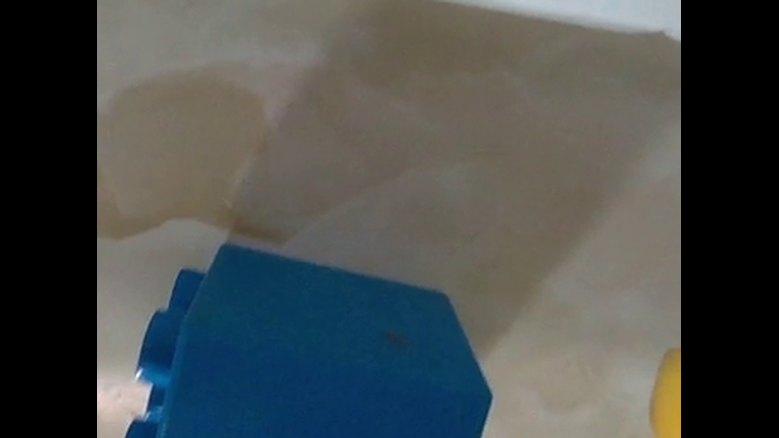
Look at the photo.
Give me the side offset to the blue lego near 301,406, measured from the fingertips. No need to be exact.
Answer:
Left: 3 millimetres
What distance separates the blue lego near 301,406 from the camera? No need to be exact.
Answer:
Approximately 80 millimetres
